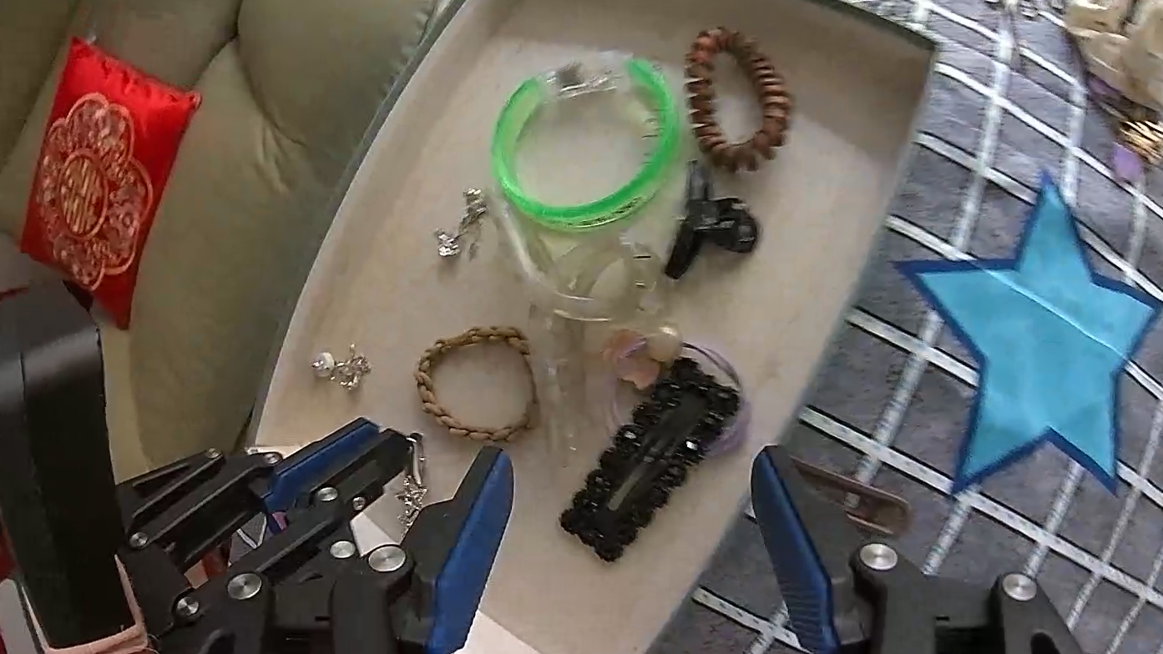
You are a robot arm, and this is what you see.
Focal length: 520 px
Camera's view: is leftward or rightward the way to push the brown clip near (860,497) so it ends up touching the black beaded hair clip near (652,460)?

leftward

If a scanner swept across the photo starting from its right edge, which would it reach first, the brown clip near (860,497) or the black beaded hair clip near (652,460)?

the brown clip

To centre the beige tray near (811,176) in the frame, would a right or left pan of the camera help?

right

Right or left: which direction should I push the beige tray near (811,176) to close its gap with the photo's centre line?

left

